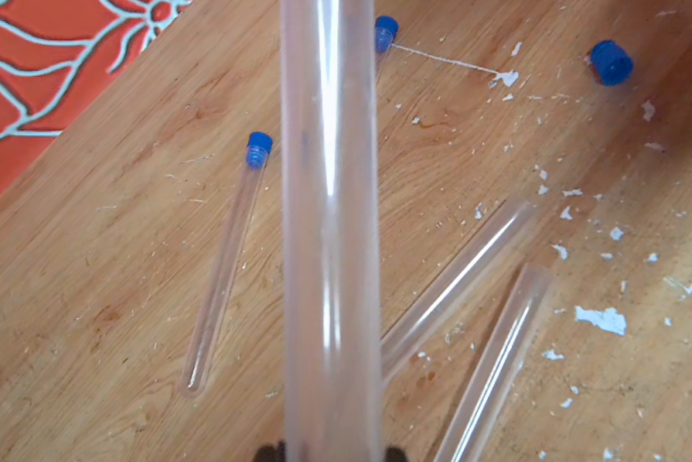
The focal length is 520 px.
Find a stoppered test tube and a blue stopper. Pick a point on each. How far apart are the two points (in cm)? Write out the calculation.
Stoppered test tube: pixel (260, 144), depth: about 35.4 cm
Blue stopper: pixel (611, 59), depth: about 26.1 cm
Gap across the image: about 19.3 cm
Depth gap = 35.4 - 26.1 = 9.3 cm
Total distance = sqrt(gap across the image^2 + depth gap^2) = sqrt(19.3^2 + 9.3^2) = 21.4 cm
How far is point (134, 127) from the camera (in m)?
0.462
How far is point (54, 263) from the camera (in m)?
0.410
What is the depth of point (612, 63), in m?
0.262
